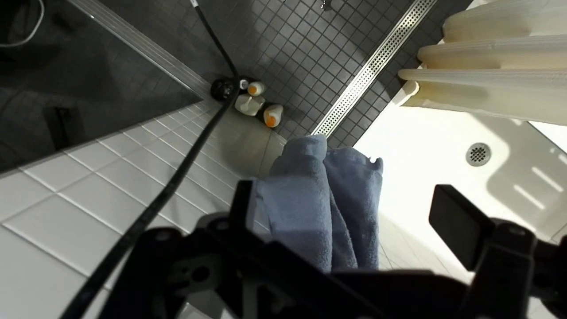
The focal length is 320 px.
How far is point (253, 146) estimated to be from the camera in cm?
103.0

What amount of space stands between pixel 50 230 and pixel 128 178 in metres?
0.156

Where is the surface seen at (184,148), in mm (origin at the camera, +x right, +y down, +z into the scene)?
(-210, -24, 687)

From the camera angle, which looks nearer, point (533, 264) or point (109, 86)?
point (533, 264)

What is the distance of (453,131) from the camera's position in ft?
4.714

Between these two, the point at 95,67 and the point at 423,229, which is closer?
the point at 95,67

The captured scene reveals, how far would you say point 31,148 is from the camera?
58.36 inches

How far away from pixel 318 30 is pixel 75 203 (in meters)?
1.185

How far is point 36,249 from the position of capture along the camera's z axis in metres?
0.296

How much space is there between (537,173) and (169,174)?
1638mm

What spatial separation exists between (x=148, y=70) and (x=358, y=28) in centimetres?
89.6

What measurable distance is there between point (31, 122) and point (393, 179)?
1.652 m

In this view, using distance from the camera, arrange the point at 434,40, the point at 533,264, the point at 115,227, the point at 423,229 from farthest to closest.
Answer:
1. the point at 423,229
2. the point at 434,40
3. the point at 115,227
4. the point at 533,264

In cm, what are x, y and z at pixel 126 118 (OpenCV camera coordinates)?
(-69.6, -18.1, 143.7)

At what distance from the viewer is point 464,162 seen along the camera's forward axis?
147.5 centimetres

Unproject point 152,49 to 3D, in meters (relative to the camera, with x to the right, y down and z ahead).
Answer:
(-0.484, -0.405, 1.199)

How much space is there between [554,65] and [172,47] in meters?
1.266

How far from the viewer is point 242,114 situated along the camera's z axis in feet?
4.280

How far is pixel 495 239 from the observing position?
0.356 ft

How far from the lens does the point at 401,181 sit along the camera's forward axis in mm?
1502

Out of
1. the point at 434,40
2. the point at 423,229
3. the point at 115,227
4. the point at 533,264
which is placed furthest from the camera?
the point at 423,229

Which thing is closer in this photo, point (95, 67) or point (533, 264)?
point (533, 264)

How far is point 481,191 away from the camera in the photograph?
150.6cm
